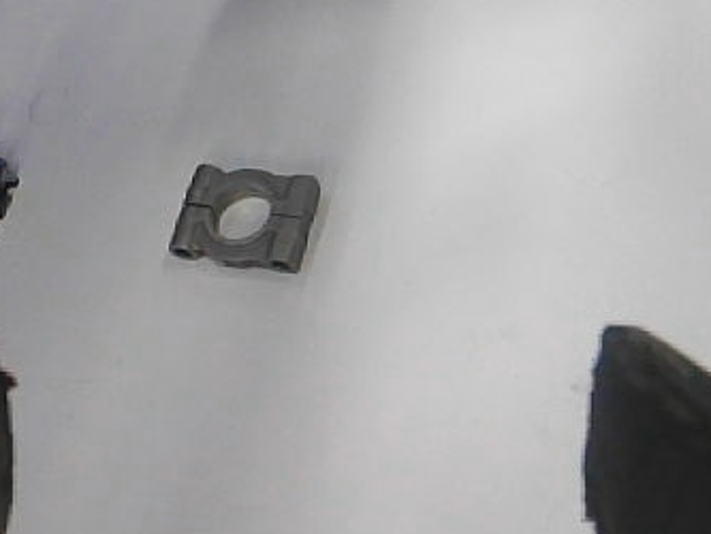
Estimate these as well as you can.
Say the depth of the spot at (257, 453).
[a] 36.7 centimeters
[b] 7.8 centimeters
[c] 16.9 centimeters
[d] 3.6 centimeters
[a]
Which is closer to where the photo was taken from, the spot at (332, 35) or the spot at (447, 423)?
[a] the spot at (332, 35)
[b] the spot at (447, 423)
[b]
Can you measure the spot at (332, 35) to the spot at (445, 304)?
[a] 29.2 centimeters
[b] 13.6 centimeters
[b]
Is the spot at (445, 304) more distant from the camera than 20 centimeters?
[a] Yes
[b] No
[a]
